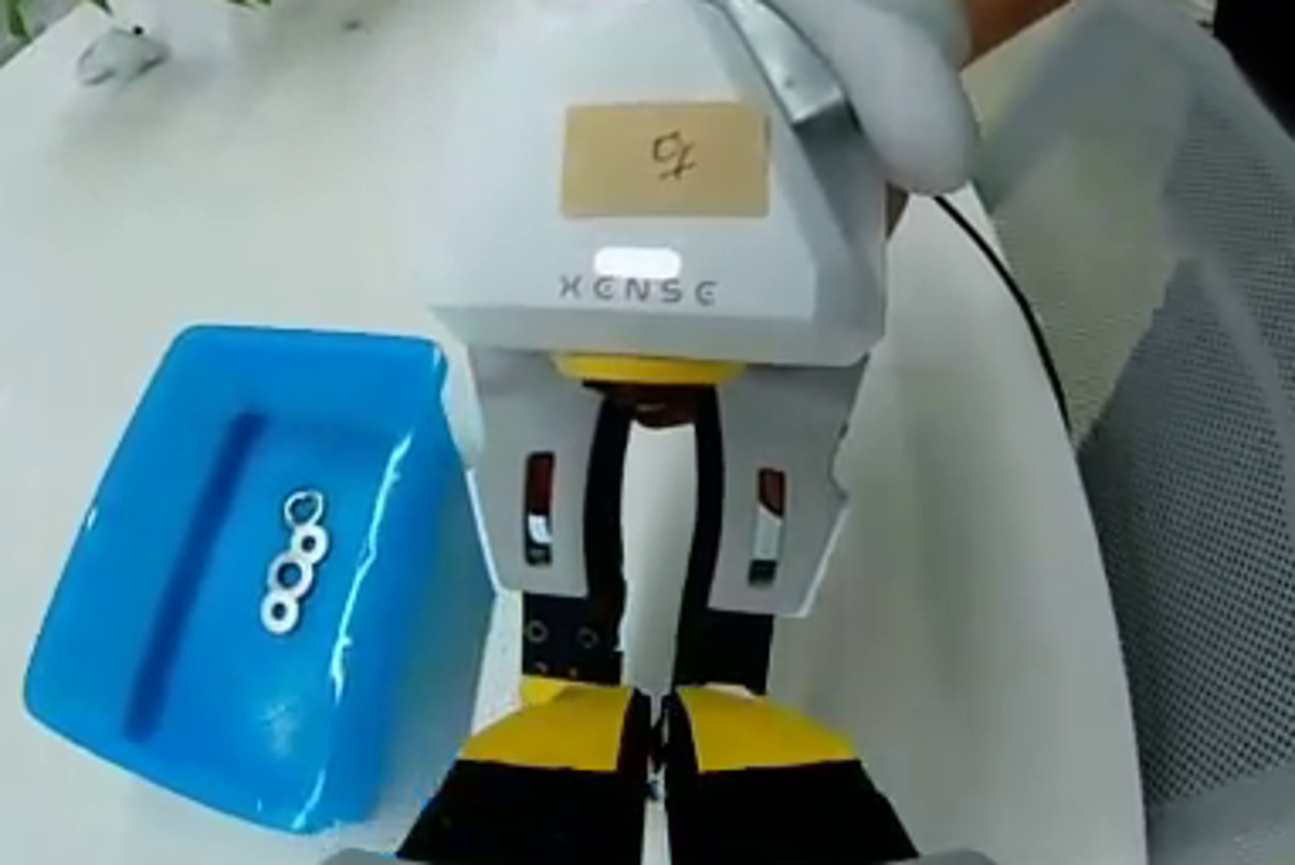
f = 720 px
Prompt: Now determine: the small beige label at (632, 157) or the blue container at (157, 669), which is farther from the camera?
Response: The blue container.

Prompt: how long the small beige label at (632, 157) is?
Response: 1.0 inches.

